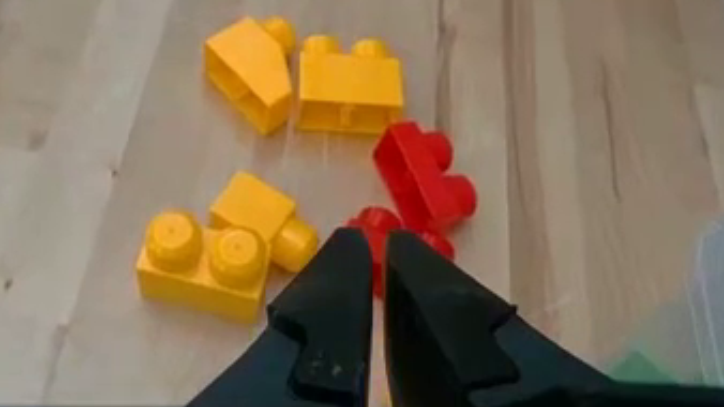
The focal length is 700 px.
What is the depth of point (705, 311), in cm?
24.0
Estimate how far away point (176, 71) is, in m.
0.46
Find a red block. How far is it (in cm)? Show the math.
Position in the image: (414, 153)
Edge pixels: (397, 123), (449, 226)
Apparent size = √((449 − 397)² + (226 − 123)²) = 115 px
Actual size ≈ 6.8 cm
Distance from the camera = focal length × actual size ÷ apparent size = 700 × 6.8 ÷ 115 = 41.4 cm
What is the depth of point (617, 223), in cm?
42.9
